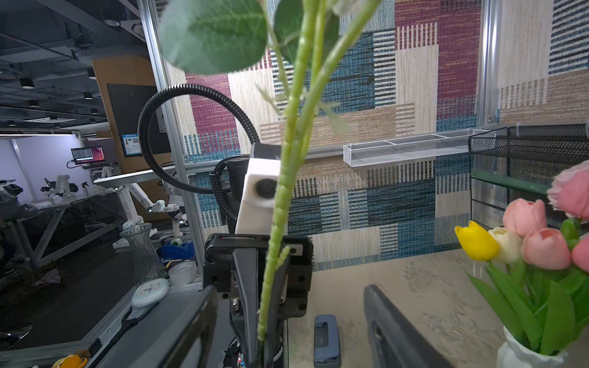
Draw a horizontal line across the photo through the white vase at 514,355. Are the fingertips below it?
No.

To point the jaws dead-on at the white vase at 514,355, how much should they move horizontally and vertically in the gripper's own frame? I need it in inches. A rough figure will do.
You'd move 11 inches right and 8 inches down.

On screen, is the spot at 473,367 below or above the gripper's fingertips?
In the image, the spot at 473,367 is below the gripper's fingertips.

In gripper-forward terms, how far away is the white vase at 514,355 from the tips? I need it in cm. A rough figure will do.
I'd say 8 centimetres.

